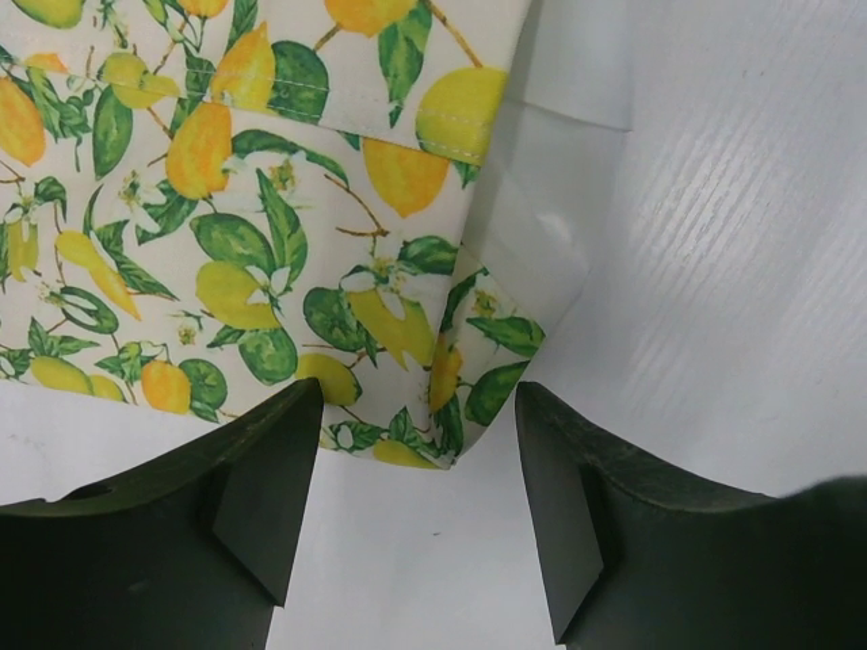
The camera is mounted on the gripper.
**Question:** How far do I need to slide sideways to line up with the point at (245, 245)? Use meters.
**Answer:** Best guess: 0.043 m left.

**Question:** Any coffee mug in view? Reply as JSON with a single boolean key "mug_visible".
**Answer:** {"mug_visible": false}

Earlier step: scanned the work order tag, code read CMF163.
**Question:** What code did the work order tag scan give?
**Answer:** CMF163

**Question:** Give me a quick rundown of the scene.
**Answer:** A piece of off-white fabric printed with yellow lemons and green leaves lies on a pale surface, with a stitched seam across its upper part and a plain whitish section showing along its right side. Two dark gripper fingers come in from the bottom corners, open on either side of the fabric's lower corner.

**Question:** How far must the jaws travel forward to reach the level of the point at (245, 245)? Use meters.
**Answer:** 0.020 m from the fingertips.

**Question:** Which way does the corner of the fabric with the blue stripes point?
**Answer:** The fabric isn't striped; it has a lemon and leaf print, and its corner points toward the bottom of the image.

